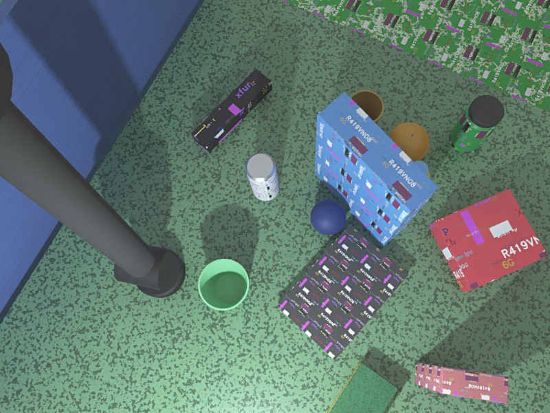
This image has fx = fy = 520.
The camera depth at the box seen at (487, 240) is 36.1in.
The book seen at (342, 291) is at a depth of 36.8in.
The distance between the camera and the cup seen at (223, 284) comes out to 38.3in.
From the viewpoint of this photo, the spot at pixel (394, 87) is 41.7in away.
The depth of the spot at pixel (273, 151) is 40.9in.
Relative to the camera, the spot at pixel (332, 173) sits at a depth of 36.0in.
